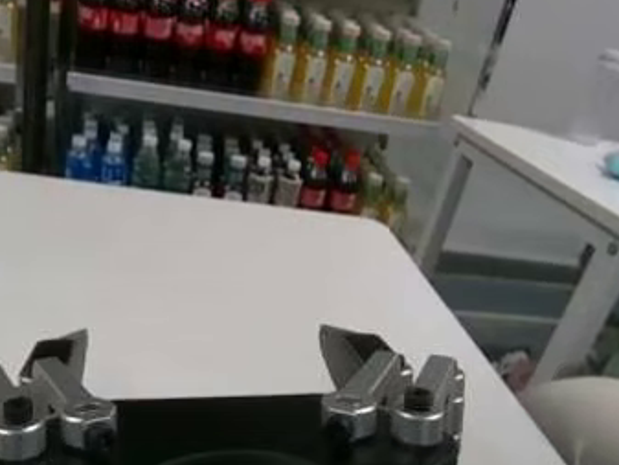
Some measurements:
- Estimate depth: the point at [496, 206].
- Around 98.1 in.
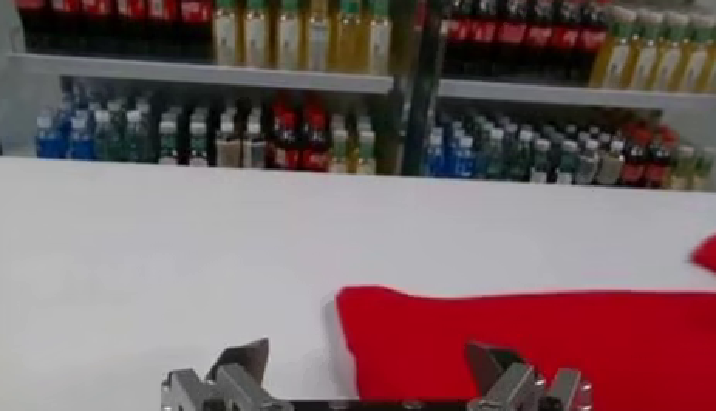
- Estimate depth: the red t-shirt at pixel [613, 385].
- Around 11.5 in.
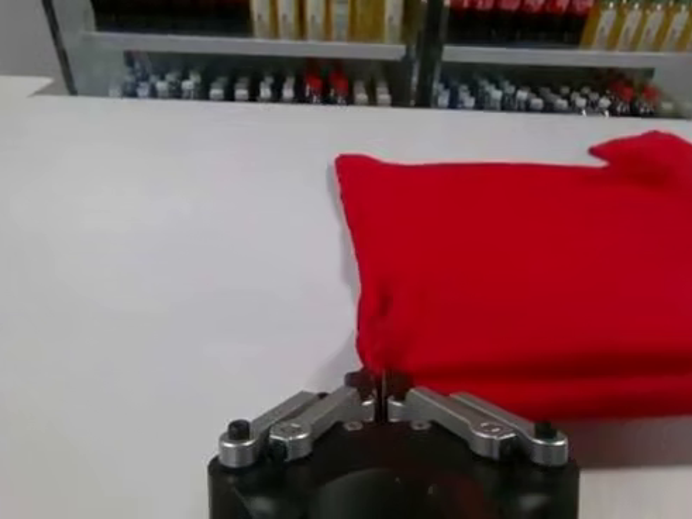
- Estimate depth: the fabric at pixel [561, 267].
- Around 13.2 in.
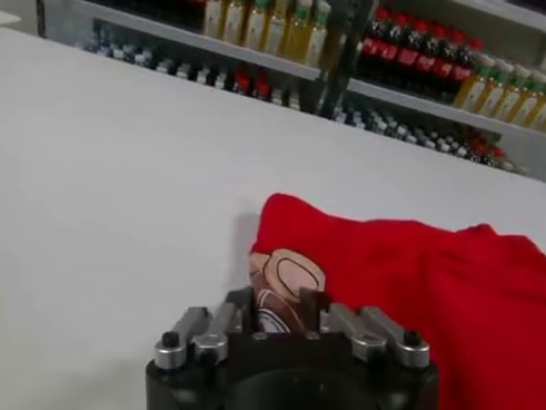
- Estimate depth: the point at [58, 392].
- Around 6.5 in.
